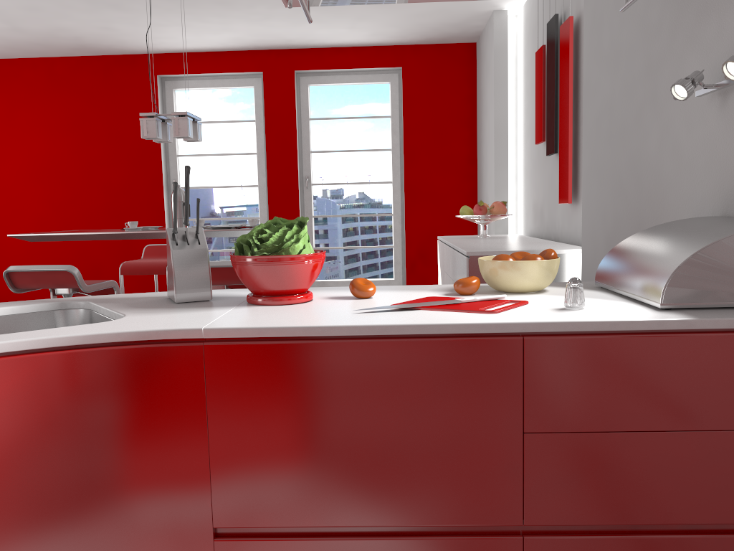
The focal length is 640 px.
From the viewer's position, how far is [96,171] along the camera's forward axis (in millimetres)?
6088

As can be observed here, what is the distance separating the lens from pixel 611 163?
2.40m

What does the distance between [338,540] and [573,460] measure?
48 cm

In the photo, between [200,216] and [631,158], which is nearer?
[631,158]

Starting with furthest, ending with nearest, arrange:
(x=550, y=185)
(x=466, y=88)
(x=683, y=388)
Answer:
1. (x=466, y=88)
2. (x=550, y=185)
3. (x=683, y=388)

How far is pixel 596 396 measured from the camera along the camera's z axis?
46.8 inches

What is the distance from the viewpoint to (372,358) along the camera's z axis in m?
1.19

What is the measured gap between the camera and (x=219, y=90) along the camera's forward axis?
6.10 metres

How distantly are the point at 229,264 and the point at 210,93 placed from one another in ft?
11.4

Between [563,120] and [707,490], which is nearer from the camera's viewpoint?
[707,490]

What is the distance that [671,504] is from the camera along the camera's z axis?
1204 mm

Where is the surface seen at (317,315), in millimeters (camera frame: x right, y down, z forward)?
(-101, 82, 1311)

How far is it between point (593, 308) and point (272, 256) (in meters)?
0.69

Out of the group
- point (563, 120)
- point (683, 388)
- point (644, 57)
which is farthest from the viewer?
point (563, 120)

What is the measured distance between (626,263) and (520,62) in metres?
3.87

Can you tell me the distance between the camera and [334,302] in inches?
58.7

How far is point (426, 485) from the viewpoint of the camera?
3.99 feet

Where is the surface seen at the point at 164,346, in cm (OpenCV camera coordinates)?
(-38, 13, 120)

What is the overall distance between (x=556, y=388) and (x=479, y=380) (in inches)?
5.7

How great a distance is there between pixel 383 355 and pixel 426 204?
492 centimetres

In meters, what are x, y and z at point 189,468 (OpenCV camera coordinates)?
(-0.34, 0.37, 1.23)

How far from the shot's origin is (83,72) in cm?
600

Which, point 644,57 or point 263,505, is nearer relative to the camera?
point 263,505
